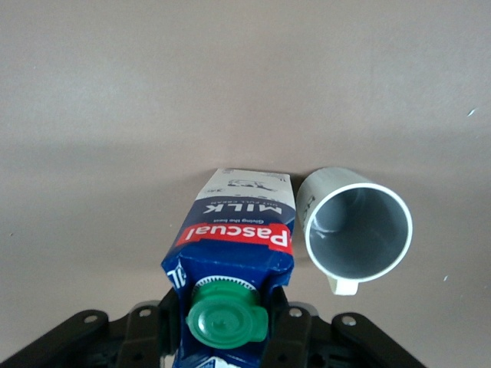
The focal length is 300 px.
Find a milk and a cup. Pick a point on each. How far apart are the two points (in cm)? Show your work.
Milk: pixel (234, 238), depth ≈ 14.6 cm
Cup: pixel (357, 230), depth ≈ 30.7 cm
Offset across the image ≈ 12.2 cm
Depth offset = 30.7 − 14.6 = 16.1 cm
Distance = √(offset across the image² + depth offset²) = √(12.2² + 16.1²) = 20.2 cm
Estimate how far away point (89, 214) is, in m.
0.34
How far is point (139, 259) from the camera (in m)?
0.35
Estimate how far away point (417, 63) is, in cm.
28.8
